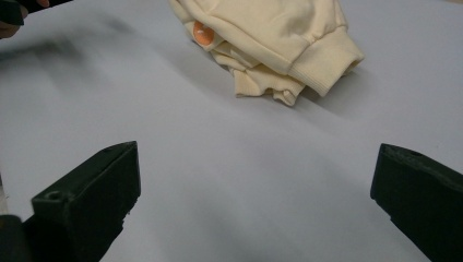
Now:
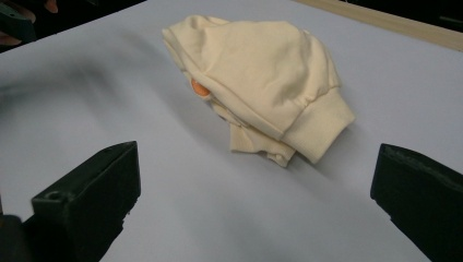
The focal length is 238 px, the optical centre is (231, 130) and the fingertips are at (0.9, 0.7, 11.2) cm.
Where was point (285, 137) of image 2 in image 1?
[293, 67]
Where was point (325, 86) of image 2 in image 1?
[333, 24]
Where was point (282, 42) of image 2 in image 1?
out of view
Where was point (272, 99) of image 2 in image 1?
[279, 30]
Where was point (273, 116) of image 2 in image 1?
[280, 46]
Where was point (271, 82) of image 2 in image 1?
[277, 16]
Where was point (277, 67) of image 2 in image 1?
[283, 2]
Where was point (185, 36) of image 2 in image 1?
out of view
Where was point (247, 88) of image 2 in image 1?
[252, 22]
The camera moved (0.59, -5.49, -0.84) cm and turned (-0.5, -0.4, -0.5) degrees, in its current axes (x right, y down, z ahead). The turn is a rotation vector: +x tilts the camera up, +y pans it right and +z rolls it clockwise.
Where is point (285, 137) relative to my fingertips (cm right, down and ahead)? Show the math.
Match in image 1: (293, 67)
Lens distortion: small
Without the rotation = (293, 67) rotated by (0.5, 0.4, 0.5) degrees = (295, 65)
Parallax in y = 65 - 137 = -72 px
Pixels from centre = 65 - 130 = -65 px
Depth = (focal length * move down - pixels from centre * move ahead) / parallax = (238 * (-5.49) - (-65) * (-0.84)) / (-72) = (-1306.62 - 54.6) / (-72) = -1361.22 / (-72) = 18.9 cm
Right of the camera = (x - centre x) * depth / focal length = (285 - 231) * 18.9 / 238 = 4.3 cm
Down from the camera = (y - centre y) * depth / focal length = (137 - 130) * 18.9 / 238 = 0.6 cm
Offset = (right, down, depth) - fingertips = (4.3, 0.6, 18.9) - (0.9, 0.7, 11.2) = (3.4, -0.1, 7.7) cm
If I closed now, would that point be between the fingertips? no
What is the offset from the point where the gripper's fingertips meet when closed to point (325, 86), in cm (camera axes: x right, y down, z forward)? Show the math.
Match in image 1: (333, 24)
Lens distortion: small
Without the rotation = (333, 24) rotated by (0.5, 0.4, 0.5) degrees = (336, 22)
Parallax in y = 22 - 86 = -64 px
Pixels from centre = 22 - 130 = -108 px
Depth = (focal length * move down - pixels from centre * move ahead) / parallax = (238 * (-5.49) - (-108) * (-0.84)) / (-64) = (-1306.62 - 90.72) / (-64) = -1397.34 / (-64) = 21.8 cm
Right of the camera: about 8.8 cm
Down from the camera: about -4.1 cm
Offset = (right, down, depth) - fingertips = (8.8, -4.1, 21.8) - (0.9, 0.7, 11.2) = (7.9, -4.8, 10.6) cm
If I closed now, would that point be between the fingertips? no
